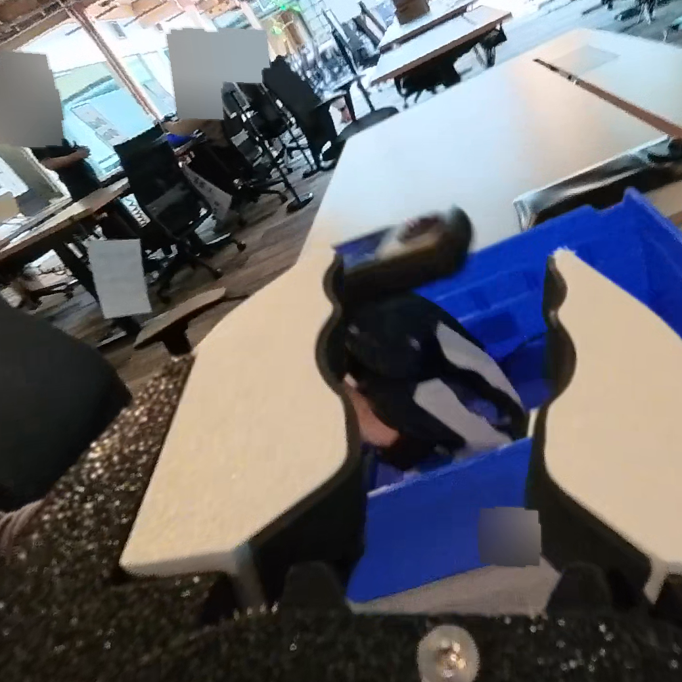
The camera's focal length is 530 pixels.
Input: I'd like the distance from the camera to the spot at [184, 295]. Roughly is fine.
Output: 377 centimeters
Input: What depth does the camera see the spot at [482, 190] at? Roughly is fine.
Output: 76 centimeters
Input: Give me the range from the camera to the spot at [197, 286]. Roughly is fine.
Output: 380 centimeters
